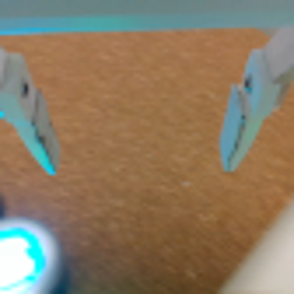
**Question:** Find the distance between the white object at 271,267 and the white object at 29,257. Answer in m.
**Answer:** Roughly 0.177 m in a straight line.

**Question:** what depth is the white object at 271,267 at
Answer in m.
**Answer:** I'd estimate 0.284 m.

